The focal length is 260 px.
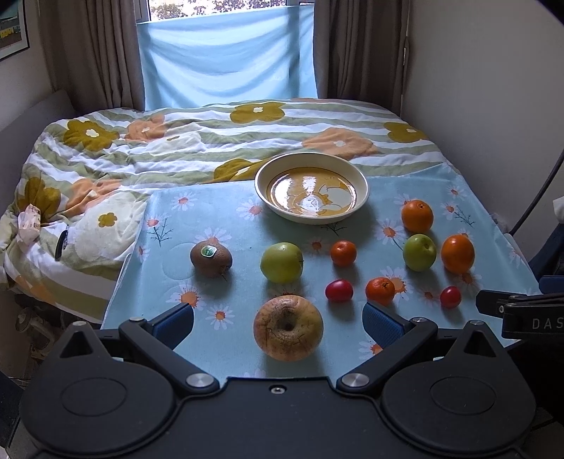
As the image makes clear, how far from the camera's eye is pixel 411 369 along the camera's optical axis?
0.061m

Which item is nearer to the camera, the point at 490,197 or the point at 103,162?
the point at 490,197

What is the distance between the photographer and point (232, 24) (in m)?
1.134

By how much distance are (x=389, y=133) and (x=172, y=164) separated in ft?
3.050

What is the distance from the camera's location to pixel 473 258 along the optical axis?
1.048 feet

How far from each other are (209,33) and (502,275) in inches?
69.00

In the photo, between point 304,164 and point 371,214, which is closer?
point 371,214

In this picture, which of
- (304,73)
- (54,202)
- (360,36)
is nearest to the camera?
(54,202)

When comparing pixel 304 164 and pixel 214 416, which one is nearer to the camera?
pixel 214 416

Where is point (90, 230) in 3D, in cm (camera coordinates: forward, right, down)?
(65.8, -57.7, -4.4)

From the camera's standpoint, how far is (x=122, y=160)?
37.65 inches

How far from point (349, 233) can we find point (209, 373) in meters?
0.285

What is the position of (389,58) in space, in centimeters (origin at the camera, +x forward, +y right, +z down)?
(117.7, 67.0, -111.8)

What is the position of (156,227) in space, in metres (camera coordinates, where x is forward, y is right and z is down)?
(0.424, -0.211, -0.030)

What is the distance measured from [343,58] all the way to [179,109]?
0.980 m

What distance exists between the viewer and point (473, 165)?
872 mm

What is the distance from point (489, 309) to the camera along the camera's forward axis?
14.9 cm

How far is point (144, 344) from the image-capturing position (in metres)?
0.076

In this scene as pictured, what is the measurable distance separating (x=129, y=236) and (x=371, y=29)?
1578 millimetres

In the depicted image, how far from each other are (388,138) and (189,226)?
0.955 metres

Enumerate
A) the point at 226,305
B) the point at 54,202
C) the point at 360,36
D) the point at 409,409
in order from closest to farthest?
the point at 409,409, the point at 226,305, the point at 54,202, the point at 360,36

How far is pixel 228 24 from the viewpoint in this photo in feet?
3.717

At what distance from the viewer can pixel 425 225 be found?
0.379 meters
